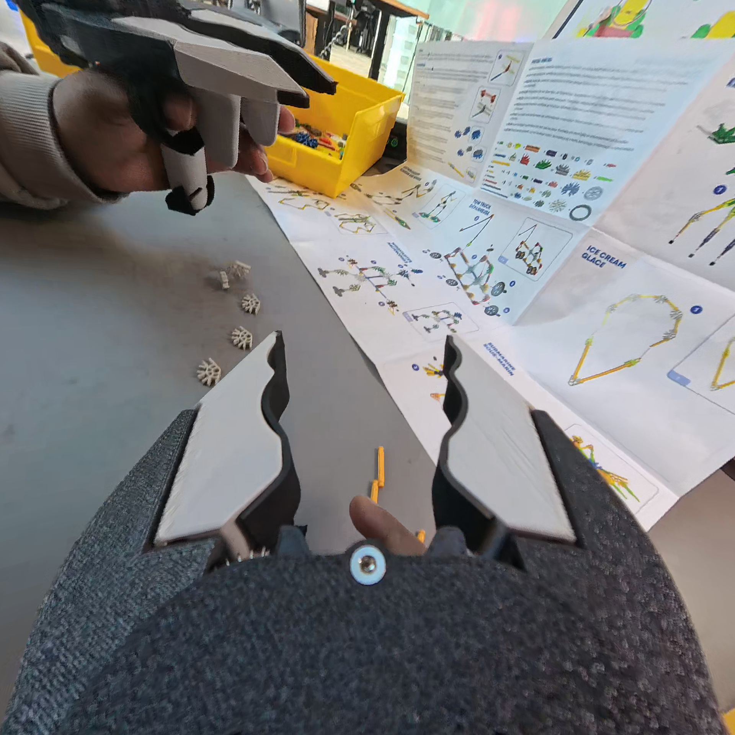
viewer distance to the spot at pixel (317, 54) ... 129 inches
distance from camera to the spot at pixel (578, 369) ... 11 inches
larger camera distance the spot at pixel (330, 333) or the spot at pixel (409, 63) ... The spot at pixel (409, 63)
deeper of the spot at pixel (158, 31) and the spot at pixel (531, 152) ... The spot at pixel (531, 152)
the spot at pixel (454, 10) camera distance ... 151 inches
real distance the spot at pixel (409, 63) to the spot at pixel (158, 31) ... 241 inches
